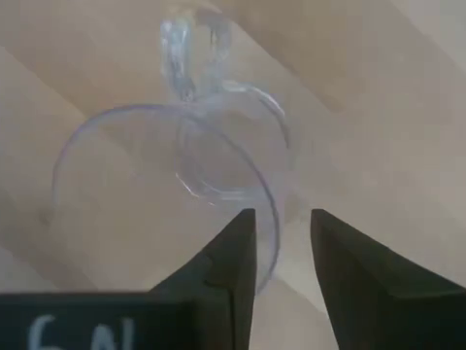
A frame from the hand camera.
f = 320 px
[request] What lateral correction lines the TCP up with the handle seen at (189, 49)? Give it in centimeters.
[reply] 4.2 cm left
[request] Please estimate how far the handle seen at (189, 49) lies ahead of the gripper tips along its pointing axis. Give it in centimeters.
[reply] 7.5 cm
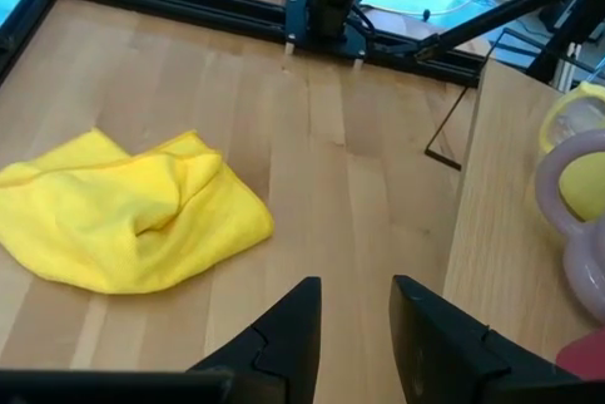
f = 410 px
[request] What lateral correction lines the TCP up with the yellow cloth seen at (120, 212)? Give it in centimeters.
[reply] 17.5 cm left
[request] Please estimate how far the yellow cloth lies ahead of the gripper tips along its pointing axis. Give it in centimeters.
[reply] 21.9 cm
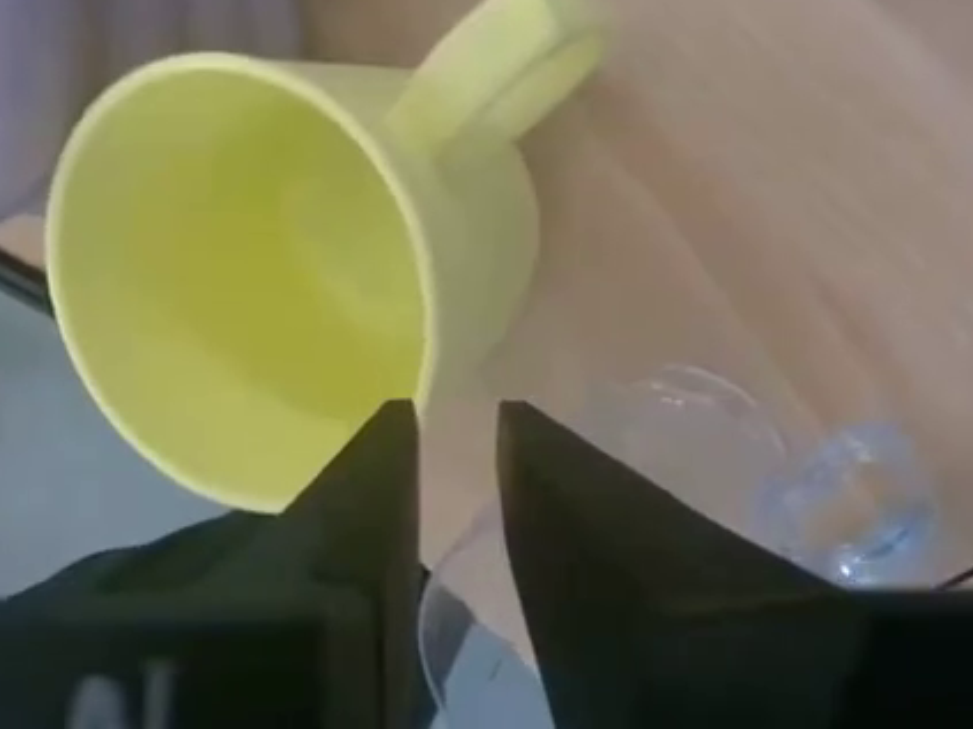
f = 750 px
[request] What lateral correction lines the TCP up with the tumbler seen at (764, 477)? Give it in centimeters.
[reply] 8.7 cm right
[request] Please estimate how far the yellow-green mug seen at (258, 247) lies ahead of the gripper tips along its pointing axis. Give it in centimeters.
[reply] 9.2 cm
